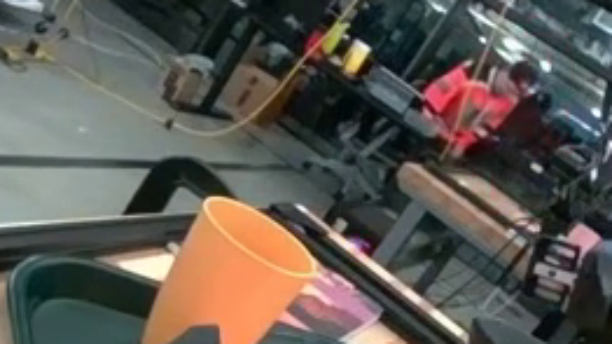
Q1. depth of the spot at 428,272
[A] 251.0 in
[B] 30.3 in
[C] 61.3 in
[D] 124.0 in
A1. D

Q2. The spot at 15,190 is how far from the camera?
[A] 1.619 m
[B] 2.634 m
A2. B

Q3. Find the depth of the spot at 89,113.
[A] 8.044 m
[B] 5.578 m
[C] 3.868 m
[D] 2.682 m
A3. C

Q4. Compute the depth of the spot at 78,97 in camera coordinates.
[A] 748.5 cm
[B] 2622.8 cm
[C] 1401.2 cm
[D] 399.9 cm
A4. D

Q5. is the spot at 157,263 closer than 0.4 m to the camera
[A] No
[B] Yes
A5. A

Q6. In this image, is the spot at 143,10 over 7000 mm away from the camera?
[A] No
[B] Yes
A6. A

